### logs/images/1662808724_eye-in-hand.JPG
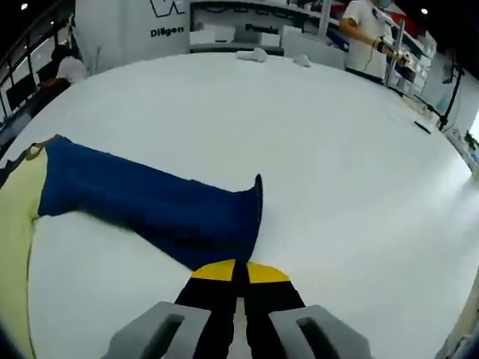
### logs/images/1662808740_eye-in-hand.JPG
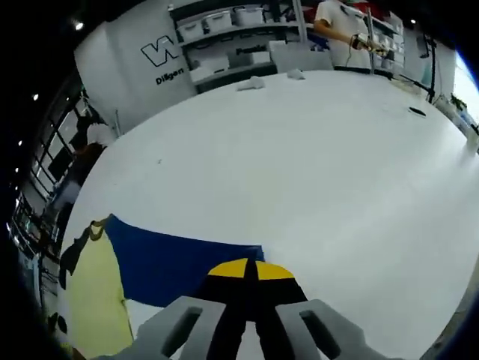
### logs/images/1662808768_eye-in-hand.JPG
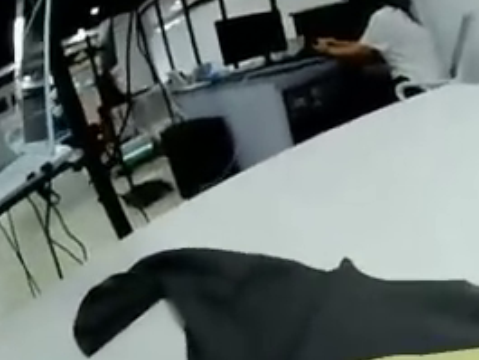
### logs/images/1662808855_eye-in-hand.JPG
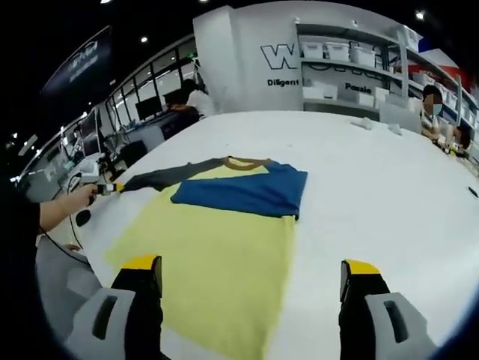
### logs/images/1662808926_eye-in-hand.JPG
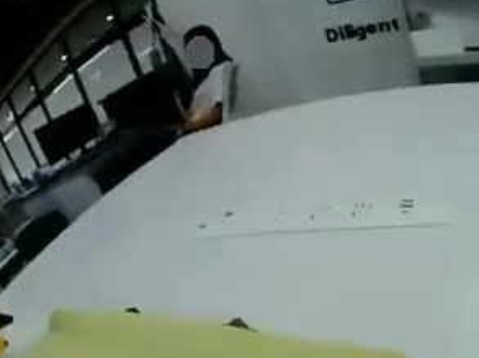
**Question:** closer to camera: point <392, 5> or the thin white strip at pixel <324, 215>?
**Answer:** the thin white strip at pixel <324, 215>

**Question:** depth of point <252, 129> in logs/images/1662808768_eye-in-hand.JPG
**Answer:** roughly 225.4 cm

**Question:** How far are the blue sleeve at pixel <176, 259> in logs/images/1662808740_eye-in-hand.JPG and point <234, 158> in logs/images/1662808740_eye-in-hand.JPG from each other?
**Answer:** roughly 20.6 cm

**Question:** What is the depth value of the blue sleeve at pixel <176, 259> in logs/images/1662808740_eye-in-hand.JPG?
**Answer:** roughly 18.2 cm

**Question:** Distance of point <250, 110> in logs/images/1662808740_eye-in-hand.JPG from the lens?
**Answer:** roughly 43.6 cm

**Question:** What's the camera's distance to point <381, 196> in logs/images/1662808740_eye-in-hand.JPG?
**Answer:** roughly 18.0 cm

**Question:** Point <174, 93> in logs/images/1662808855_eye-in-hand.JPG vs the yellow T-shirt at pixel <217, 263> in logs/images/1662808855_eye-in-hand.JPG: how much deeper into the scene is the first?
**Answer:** roughly 267.9 cm

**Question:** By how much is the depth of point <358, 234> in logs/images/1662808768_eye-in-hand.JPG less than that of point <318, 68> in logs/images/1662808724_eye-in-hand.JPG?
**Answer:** 39.0 cm

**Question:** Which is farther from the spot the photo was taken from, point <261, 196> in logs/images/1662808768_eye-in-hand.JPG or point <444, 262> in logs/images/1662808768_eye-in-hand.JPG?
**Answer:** point <261, 196> in logs/images/1662808768_eye-in-hand.JPG

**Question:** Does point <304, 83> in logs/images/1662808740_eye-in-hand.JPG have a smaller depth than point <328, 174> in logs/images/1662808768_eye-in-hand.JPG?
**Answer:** no

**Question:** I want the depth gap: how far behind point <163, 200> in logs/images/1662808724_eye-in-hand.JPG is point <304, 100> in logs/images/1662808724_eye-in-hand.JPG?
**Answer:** roughly 20.4 cm

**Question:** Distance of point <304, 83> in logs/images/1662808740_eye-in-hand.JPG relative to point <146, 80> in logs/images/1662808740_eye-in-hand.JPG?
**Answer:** roughly 236.4 cm

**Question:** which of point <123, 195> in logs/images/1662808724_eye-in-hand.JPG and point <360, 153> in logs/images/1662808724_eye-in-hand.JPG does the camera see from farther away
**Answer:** point <360, 153> in logs/images/1662808724_eye-in-hand.JPG

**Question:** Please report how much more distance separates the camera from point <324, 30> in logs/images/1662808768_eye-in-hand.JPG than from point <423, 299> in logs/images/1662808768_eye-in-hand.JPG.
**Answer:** roughly 310.0 cm

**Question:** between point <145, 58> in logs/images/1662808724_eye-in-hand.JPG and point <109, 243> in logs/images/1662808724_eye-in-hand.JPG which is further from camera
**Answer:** point <145, 58> in logs/images/1662808724_eye-in-hand.JPG

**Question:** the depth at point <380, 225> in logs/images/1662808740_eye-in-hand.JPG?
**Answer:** roughly 15.7 cm

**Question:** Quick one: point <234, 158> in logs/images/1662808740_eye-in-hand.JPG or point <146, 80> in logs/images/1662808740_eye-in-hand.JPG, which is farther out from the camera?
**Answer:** point <146, 80> in logs/images/1662808740_eye-in-hand.JPG

